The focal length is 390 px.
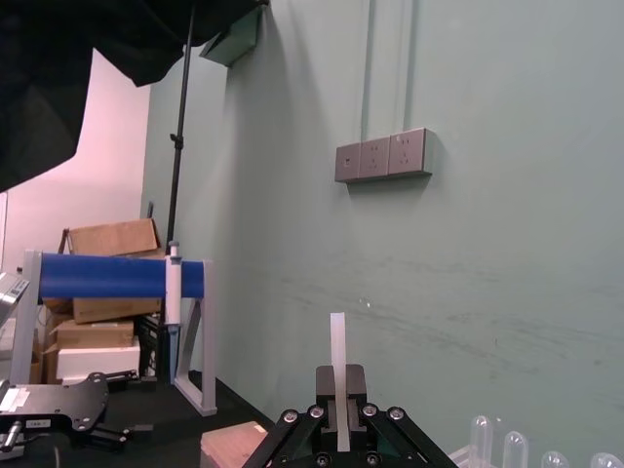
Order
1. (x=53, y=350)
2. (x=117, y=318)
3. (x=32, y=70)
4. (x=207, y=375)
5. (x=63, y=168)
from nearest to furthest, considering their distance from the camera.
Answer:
(x=207, y=375), (x=32, y=70), (x=53, y=350), (x=117, y=318), (x=63, y=168)

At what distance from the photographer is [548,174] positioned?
609 mm

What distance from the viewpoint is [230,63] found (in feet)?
5.141

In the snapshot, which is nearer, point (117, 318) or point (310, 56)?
point (310, 56)

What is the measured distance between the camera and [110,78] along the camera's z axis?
2.452 metres

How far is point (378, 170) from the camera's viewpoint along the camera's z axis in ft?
2.789

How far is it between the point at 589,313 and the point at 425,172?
0.371 metres

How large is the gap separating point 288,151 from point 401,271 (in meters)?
0.575

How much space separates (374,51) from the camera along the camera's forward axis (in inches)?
36.51

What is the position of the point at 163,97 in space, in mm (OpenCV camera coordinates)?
(-945, -888, 2364)

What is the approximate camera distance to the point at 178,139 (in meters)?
1.166

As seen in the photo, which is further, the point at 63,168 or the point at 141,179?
the point at 141,179

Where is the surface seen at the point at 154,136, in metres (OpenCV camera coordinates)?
(-1.034, -0.669, 2.450)

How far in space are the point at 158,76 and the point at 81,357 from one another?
1192 mm

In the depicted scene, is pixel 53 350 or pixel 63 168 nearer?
pixel 53 350

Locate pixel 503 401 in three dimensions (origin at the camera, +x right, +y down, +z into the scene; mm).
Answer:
(316, 272, 642)

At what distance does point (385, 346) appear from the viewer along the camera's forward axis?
2.783 feet

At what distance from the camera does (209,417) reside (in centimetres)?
68.0

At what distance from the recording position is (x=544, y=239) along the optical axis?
60.8 centimetres

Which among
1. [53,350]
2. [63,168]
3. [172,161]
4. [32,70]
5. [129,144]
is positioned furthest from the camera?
[129,144]

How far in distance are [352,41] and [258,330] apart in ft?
2.984

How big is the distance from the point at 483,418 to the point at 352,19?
1.022m

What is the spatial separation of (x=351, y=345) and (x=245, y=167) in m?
0.799
